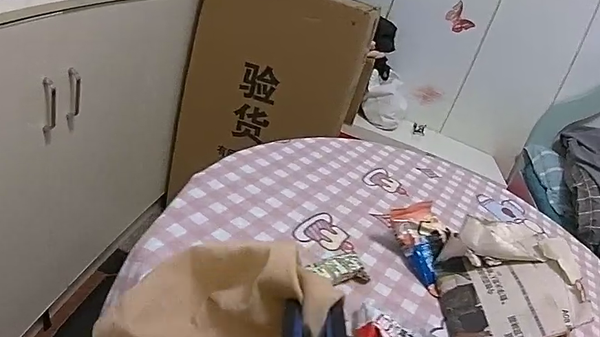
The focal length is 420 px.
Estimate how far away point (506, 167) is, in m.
1.76
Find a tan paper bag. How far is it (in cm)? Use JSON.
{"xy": [209, 302], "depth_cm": 12.8}
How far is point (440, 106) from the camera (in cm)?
170.9
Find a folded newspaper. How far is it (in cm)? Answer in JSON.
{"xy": [505, 302], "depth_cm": 28.8}
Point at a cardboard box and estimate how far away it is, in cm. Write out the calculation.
Position in the image: (278, 75)
Edges: (184, 79), (349, 113)
Size in pixels = sqrt((349 - 184)^2 + (113 - 79)^2) = 168 px
Physical size ≈ 47.1 cm
Distance from the camera = focal length * physical size / size in pixels = 420 * 47.1 / 168 = 117.8 cm
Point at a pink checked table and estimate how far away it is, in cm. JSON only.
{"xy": [250, 192], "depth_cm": 37.6}
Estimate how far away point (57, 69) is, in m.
0.63
